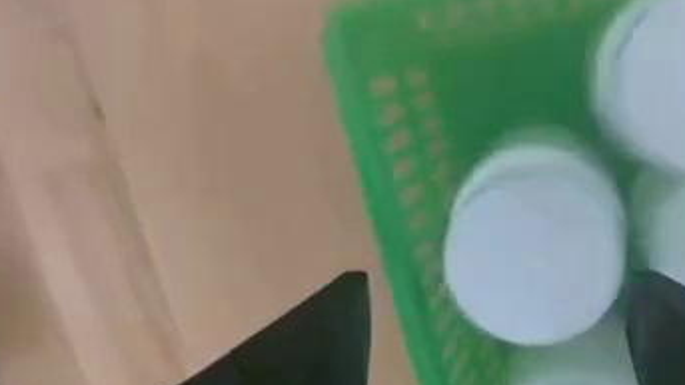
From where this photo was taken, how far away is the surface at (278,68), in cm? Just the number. 20.2
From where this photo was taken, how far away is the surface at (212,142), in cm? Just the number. 21.4
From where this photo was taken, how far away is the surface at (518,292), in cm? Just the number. 12.0
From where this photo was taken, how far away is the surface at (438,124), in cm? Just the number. 19.2
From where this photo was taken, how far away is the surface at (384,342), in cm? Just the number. 21.3
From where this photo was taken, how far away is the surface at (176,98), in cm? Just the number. 21.4
